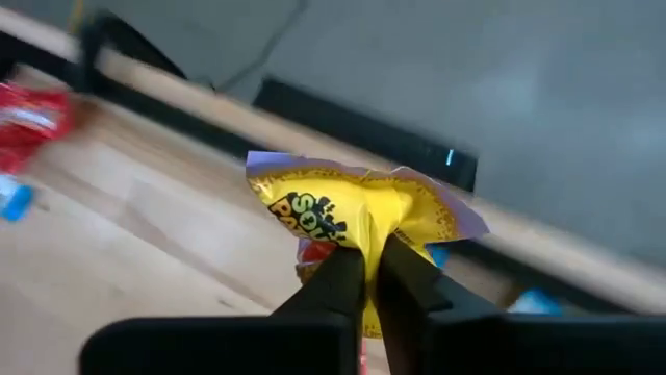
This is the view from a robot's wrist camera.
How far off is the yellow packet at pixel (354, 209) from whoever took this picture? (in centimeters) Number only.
9.0
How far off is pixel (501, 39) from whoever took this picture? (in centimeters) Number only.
112.8
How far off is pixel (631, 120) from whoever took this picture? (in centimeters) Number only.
102.7
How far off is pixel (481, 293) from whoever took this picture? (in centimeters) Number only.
24.4
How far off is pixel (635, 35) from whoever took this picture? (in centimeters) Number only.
107.8
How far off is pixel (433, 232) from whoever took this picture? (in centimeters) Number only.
10.3
